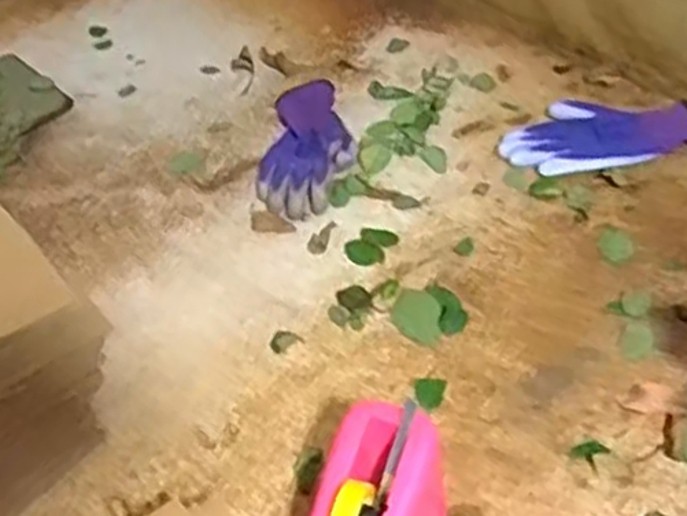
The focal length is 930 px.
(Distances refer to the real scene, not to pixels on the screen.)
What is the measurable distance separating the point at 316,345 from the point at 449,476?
176mm

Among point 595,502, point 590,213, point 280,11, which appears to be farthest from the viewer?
point 280,11

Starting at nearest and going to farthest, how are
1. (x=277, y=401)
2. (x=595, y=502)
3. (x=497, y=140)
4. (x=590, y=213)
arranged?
1. (x=595, y=502)
2. (x=277, y=401)
3. (x=590, y=213)
4. (x=497, y=140)

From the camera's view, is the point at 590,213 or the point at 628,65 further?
the point at 628,65

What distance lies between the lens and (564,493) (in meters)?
0.721

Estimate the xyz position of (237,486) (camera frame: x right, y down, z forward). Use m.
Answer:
(-0.084, 0.182, 0.737)

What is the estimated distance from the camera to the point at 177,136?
1.096 metres

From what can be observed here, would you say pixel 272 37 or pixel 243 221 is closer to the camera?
pixel 243 221

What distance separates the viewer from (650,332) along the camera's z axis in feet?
2.739

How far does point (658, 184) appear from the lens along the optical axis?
0.967 meters

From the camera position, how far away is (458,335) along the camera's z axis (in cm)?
83.5

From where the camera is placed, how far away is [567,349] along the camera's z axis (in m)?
0.819

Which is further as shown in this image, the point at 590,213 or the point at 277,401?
the point at 590,213

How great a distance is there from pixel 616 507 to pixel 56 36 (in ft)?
3.070

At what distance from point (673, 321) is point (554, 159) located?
0.763 feet

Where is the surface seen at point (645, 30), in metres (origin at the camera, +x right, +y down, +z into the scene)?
(0.351, -0.264, 1.088)

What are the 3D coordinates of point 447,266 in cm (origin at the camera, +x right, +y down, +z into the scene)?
(10.1, 0.9, 90.5)

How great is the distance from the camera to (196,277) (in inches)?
36.02

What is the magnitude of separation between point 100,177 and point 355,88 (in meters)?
0.326

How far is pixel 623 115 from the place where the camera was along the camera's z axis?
3.415ft

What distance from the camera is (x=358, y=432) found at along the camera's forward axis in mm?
651

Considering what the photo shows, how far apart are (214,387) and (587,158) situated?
47.0 cm

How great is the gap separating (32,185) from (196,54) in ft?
1.004
